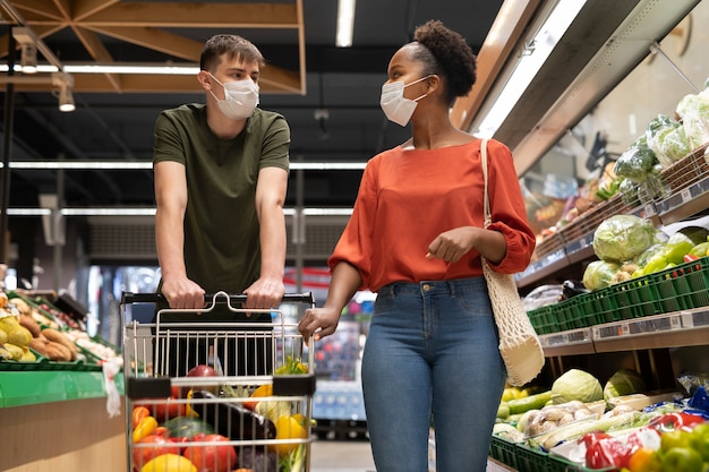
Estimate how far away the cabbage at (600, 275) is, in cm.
355.7
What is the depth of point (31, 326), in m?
4.938
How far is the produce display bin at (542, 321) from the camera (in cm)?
392.9
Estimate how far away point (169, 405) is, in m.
1.964
